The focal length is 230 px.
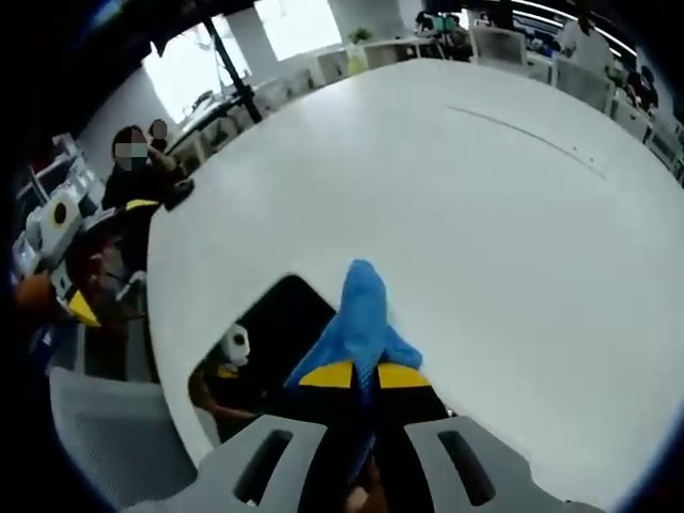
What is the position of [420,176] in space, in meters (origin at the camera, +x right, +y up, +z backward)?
(0.072, 0.087, -0.217)

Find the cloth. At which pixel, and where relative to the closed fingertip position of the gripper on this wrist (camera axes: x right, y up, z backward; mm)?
(362,321), offset (-5, 24, 15)

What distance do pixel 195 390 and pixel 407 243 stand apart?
0.232 meters

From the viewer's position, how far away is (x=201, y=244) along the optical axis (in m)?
0.260

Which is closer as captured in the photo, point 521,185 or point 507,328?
point 507,328

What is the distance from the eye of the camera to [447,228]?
176 millimetres

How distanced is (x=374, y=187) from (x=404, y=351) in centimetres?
16.8

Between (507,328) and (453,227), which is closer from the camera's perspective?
(507,328)

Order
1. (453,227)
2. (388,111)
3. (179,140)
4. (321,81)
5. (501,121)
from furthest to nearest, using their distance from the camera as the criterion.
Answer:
1. (321,81)
2. (179,140)
3. (388,111)
4. (501,121)
5. (453,227)

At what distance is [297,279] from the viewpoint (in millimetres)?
179

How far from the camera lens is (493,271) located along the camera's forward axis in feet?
0.476

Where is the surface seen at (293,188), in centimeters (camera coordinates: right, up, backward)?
(-7.1, 8.8, -26.1)

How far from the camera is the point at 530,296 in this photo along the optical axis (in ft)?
0.413

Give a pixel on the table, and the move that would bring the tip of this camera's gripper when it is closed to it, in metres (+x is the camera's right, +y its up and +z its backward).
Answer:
(481, 214), offset (0.104, 0.096, -0.047)

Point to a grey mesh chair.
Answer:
[118, 437]

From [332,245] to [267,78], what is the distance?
4.252m

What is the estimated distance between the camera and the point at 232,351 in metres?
0.157

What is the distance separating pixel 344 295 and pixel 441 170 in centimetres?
17.9

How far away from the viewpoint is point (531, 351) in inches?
4.20

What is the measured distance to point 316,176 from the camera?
0.854 feet
